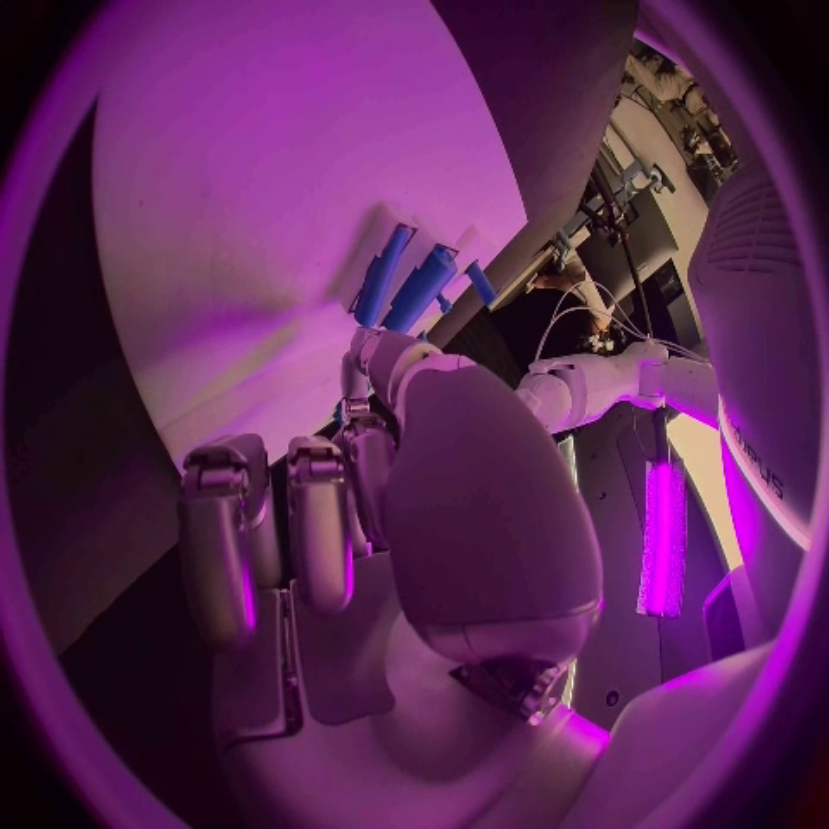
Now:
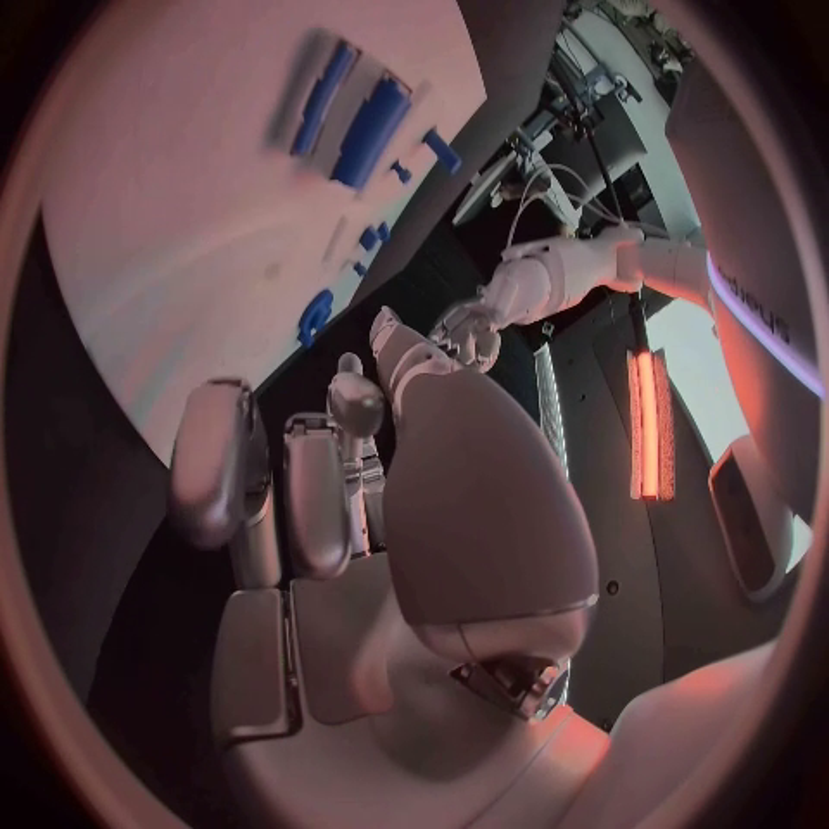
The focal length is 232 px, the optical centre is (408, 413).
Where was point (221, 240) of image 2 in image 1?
[282, 363]
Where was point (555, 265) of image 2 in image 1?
[578, 383]
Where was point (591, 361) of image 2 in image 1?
[614, 459]
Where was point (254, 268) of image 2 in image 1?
[306, 377]
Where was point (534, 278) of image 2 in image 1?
[556, 396]
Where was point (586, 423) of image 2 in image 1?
[604, 523]
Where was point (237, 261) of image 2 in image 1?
[292, 375]
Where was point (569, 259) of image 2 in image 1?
[592, 378]
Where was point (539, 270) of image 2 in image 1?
[562, 388]
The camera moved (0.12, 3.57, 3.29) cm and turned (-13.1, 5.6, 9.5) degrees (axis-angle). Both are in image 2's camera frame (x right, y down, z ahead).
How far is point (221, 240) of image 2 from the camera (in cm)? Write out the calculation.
In image 1: (282, 363)
Lens distortion: too large to triangulate
Depth: about 9.1 cm
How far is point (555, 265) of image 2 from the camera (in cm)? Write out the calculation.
In image 1: (578, 383)
Lens distortion: too large to triangulate
Depth: about 31.5 cm
